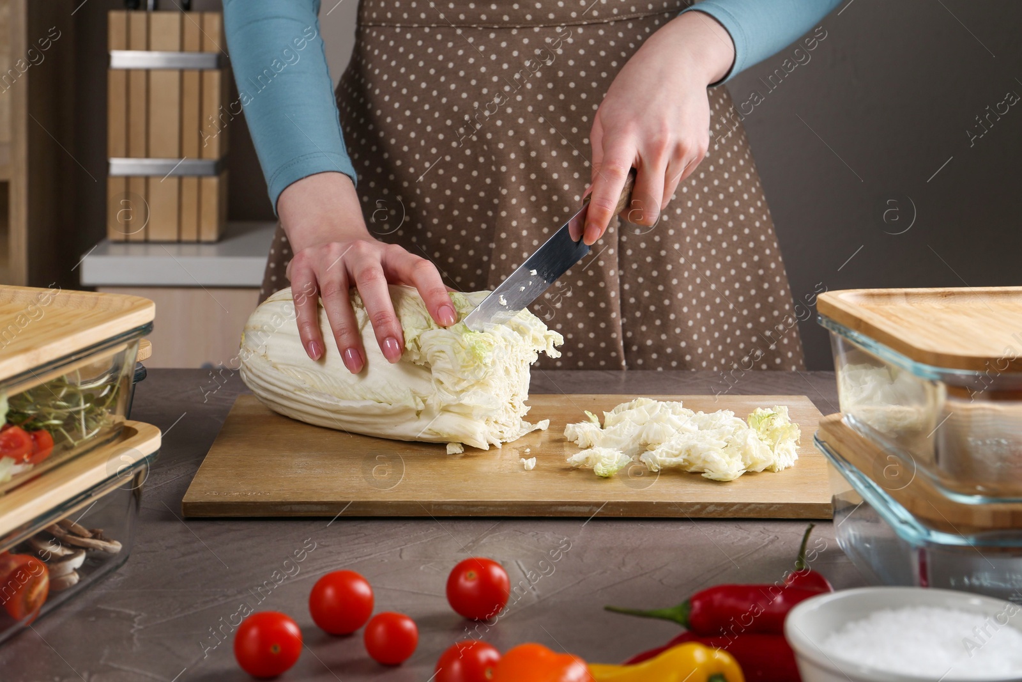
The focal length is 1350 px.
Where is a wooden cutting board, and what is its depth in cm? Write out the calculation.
Location: (478, 477)
Opposite edges: (202, 472), (826, 477)
Apparent size = sqrt((826 - 202)^2 + (477 - 472)^2) = 624 px
Physical size ≈ 38.5 cm
Distance from the camera = focal length * physical size / apparent size = 1350 * 38.5 / 624 = 83.3 cm
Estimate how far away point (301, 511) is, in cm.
80.3
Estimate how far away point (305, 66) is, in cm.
101.7
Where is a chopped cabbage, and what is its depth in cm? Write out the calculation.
Location: (408, 388)
Opposite edges: (243, 363), (555, 357)
Apparent size = sqrt((555 - 243)^2 + (363 - 357)^2) = 312 px
Physical size ≈ 21.3 cm
Distance from the camera = focal length * physical size / apparent size = 1350 * 21.3 / 312 = 92.2 cm
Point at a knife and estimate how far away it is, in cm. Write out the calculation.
Location: (541, 269)
Opposite edges: (471, 328), (635, 181)
Apparent size = sqrt((635 - 471)^2 + (328 - 181)^2) = 220 px
Physical size ≈ 14.9 cm
Distance from the camera = focal length * physical size / apparent size = 1350 * 14.9 / 220 = 91.4 cm
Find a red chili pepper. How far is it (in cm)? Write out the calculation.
Location: (741, 604)
Opposite edges: (606, 608), (829, 584)
Apparent size = sqrt((829 - 606)^2 + (608 - 584)^2) = 224 px
Physical size ≈ 10.6 cm
Distance from the camera = focal length * physical size / apparent size = 1350 * 10.6 / 224 = 63.9 cm
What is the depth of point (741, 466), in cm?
84.0
